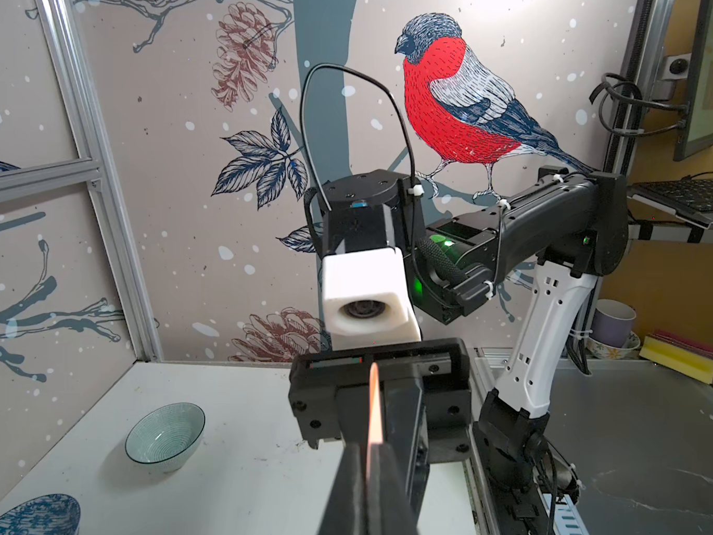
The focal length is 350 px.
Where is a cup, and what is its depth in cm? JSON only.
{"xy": [614, 313], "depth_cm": 81.8}
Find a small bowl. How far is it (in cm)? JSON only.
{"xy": [163, 439], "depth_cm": 59.3}
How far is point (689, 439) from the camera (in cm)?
61.8
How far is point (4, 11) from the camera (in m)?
0.548
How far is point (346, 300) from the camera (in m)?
0.134
